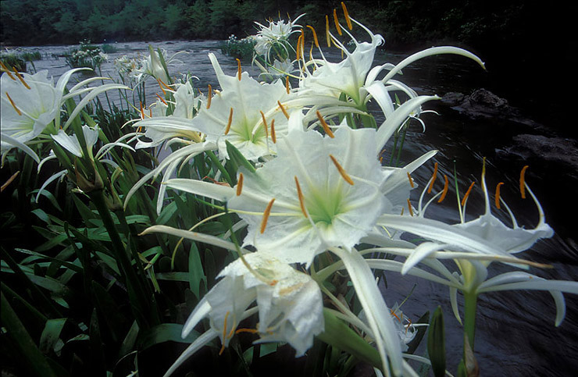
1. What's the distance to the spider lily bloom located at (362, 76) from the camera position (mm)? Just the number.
283
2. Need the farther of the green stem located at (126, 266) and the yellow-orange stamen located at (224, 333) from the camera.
green stem
